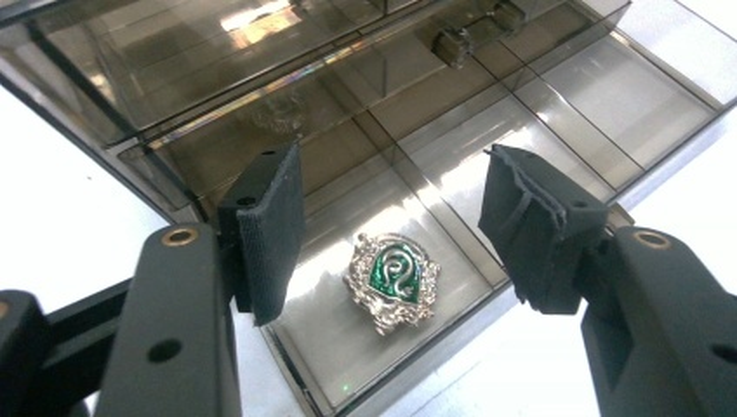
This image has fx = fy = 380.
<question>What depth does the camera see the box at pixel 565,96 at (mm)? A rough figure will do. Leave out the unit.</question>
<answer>182</answer>
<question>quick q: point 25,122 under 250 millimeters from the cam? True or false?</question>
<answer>True</answer>
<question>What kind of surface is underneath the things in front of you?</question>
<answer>They are on a plain white surface.</answer>
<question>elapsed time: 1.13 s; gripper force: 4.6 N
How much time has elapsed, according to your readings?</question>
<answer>The elapsed time is 1.13 s.</answer>
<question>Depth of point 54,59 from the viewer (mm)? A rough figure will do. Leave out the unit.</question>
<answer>66</answer>
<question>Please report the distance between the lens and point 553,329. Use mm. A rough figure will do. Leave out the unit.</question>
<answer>137</answer>
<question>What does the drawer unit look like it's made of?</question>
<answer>It looks like it's made of clear, smoky-tinted plastic.</answer>
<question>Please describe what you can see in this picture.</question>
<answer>Two dark gripper fingers reach over an open, see-through drawer with dividers, which holds a silver, crest-shaped ornament with a green center and a snake-like design.</answer>
